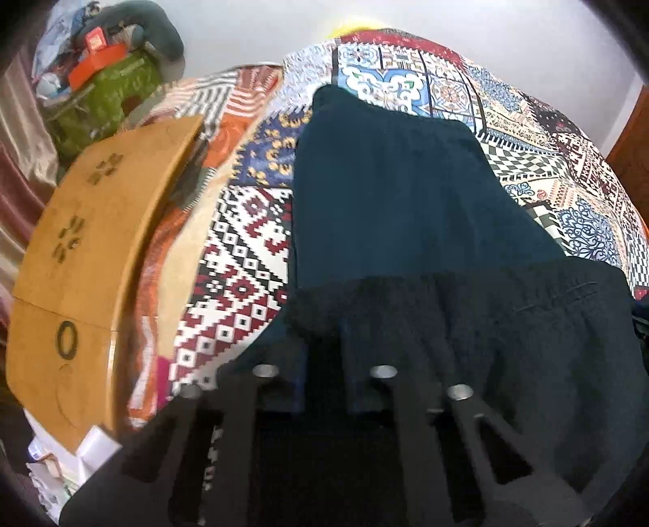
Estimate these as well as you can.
Input: I'm trying to tell which is farther from the camera, the spot at [175, 198] or the spot at [377, 403].
Options: the spot at [175, 198] | the spot at [377, 403]
Output: the spot at [175, 198]
Input: What is the distance between the spot at [254, 150] and the spot at [377, 403], measured point to point?
Options: 10.5cm | 16.4cm | 25.4cm
Output: 25.4cm
Input: How far does the camera sit from the spot at [321, 339]?
Options: 6.1cm | 12.3cm | 3.0cm
Output: 12.3cm
Input: please estimate depth for the spot at [239, 403]
Options: 6.4cm | 14.0cm
Output: 6.4cm
Input: What is the distance between the camera and the spot at [254, 150]?
Options: 15.9cm | 10.5cm | 36.2cm | 24.0cm
Output: 24.0cm
